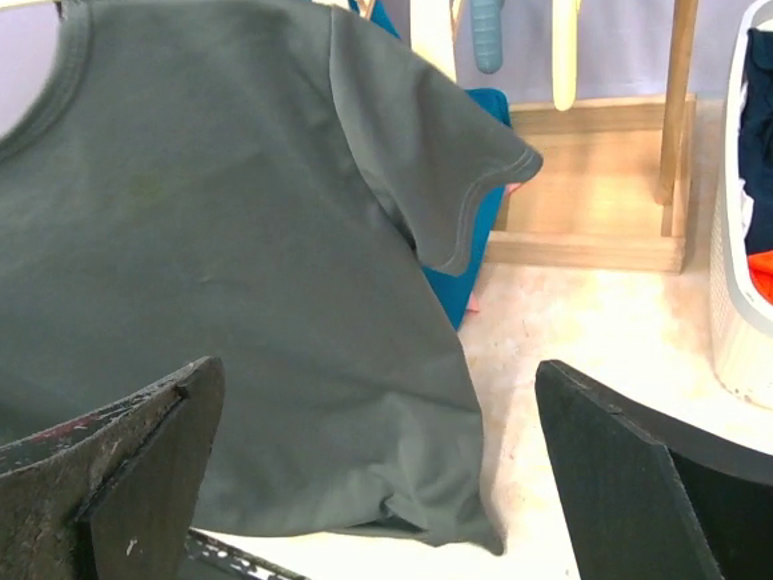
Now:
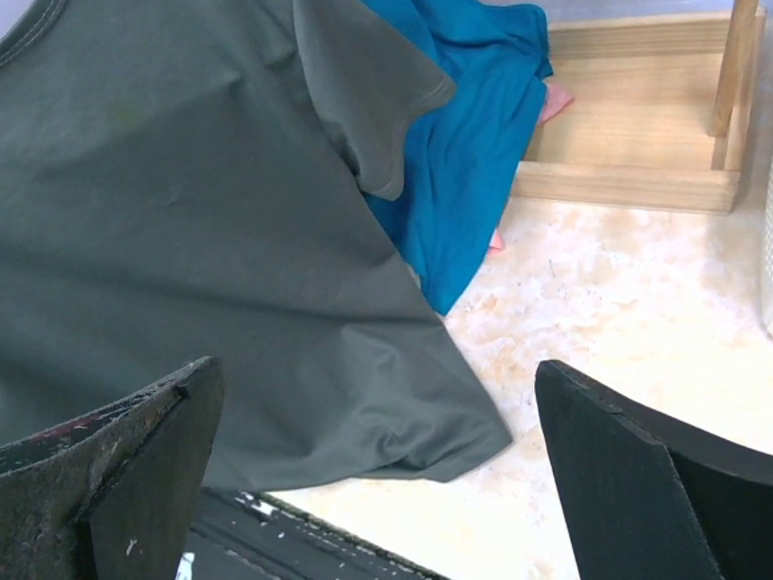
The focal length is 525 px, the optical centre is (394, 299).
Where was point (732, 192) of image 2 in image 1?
[680, 256]
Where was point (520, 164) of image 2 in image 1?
[491, 233]
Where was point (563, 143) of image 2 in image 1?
[528, 213]
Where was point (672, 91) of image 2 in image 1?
[622, 164]
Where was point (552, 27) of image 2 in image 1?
[513, 108]
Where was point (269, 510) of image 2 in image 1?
[266, 575]
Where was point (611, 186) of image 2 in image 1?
[573, 252]
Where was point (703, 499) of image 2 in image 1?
on the gripper
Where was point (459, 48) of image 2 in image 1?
hidden
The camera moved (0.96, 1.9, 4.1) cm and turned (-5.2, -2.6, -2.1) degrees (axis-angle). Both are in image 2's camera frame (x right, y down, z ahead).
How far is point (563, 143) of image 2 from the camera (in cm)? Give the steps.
Match in image 1: (528, 213)
Lens distortion: small
With the camera's turn undone = (528, 213) rotated by (5.2, 2.6, 2.1) degrees = (561, 167)
Shift in y = 167 − 143 = 24 px
Pixels from centre = 167 − 299 = -132 px
Depth = (focal length × move down − pixels from centre × move ahead) / shift = (525 × 1.9 − (-132) × 4.1) / 24 = (997.5 − (-541.2)) / 24 = 1538.7 / 24 = 64.1 cm
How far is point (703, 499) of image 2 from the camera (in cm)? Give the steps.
Match in image 1: it moves with the camera, so can't triangulate
Depth ≈ 7.2 cm
